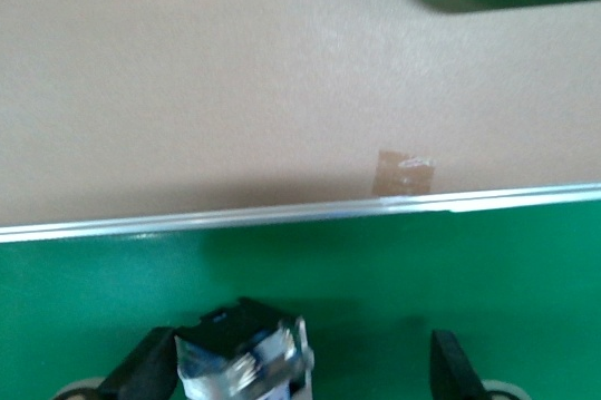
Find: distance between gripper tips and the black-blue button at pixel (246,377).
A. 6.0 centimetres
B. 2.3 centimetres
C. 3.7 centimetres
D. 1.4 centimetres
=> C
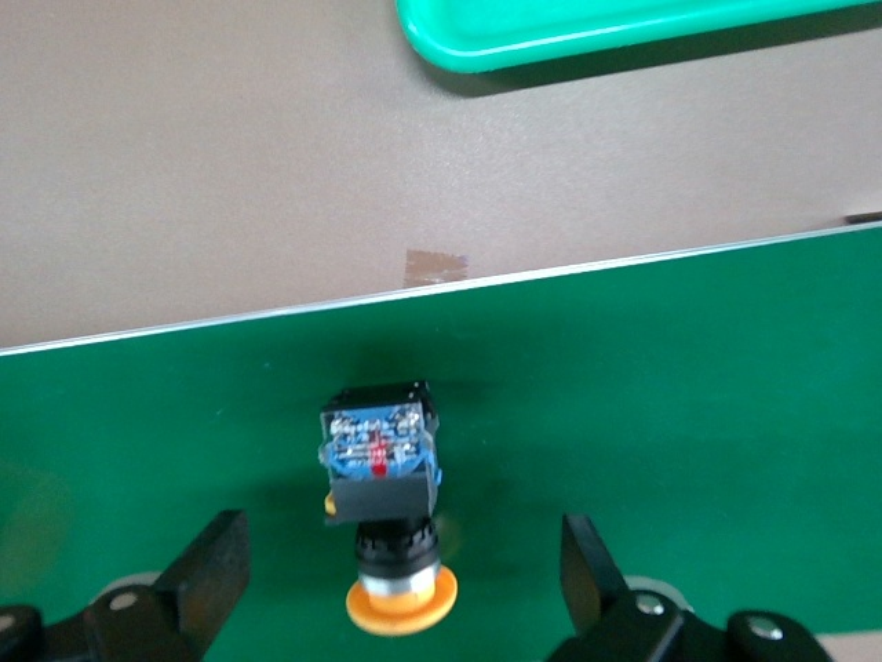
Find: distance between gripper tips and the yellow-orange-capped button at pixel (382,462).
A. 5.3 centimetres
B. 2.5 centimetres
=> B
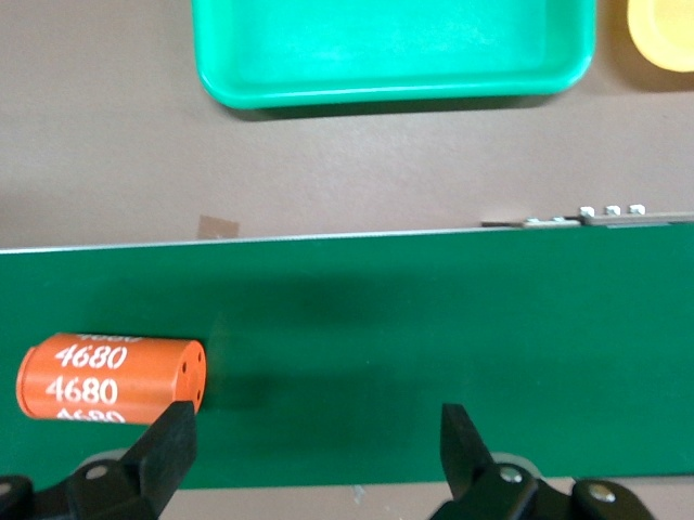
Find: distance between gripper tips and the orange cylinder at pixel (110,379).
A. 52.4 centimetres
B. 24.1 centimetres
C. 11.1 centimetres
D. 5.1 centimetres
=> C
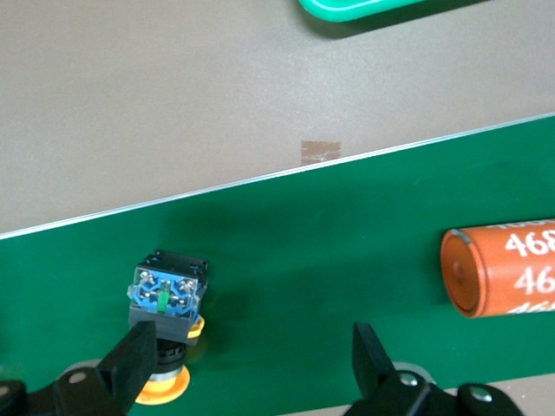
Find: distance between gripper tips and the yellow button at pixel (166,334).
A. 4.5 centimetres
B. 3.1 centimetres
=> A
